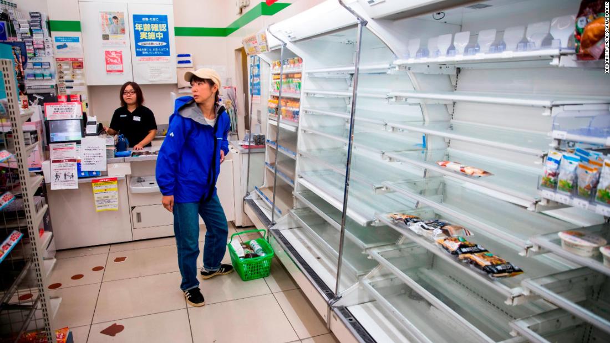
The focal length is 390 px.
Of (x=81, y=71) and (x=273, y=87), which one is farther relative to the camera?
(x=81, y=71)

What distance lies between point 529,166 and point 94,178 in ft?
13.1

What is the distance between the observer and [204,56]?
7.08 meters

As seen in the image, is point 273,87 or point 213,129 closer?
point 213,129

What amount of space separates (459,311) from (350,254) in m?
0.90

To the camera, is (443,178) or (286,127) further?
(286,127)

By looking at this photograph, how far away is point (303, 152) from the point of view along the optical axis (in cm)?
367

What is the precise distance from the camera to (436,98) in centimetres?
196

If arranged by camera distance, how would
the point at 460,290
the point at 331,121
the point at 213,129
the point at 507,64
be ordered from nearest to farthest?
the point at 507,64 → the point at 460,290 → the point at 213,129 → the point at 331,121

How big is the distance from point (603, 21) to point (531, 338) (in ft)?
3.73

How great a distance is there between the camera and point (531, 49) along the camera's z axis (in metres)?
1.54

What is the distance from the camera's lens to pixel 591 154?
134 cm

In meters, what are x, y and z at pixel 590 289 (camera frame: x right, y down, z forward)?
(1.24, 0.51, 1.67)

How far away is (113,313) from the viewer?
10.2 feet

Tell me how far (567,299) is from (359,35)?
1.76 m

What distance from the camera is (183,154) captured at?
120 inches

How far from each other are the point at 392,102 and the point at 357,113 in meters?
0.61

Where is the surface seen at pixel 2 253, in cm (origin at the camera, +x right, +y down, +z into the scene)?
(-142, 38, 181)

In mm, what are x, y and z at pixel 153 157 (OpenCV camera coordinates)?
(-1685, -160, 4289)

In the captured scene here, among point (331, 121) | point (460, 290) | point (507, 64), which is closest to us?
point (507, 64)

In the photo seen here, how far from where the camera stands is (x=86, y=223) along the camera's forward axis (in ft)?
14.0

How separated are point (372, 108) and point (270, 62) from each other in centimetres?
194

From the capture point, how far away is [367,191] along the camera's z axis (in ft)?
10.1
